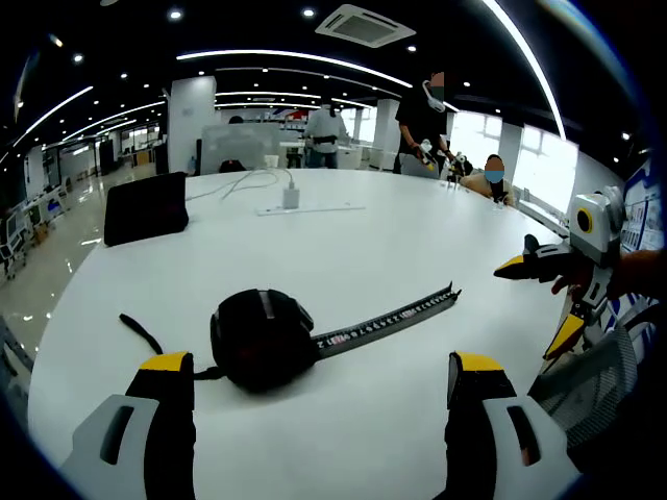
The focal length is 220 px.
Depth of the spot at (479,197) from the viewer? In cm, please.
126.4 centimetres
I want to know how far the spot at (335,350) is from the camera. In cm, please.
21.7 centimetres
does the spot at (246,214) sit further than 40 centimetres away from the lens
yes
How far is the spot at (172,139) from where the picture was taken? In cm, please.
339.3 centimetres
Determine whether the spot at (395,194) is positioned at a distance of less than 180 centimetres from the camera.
yes
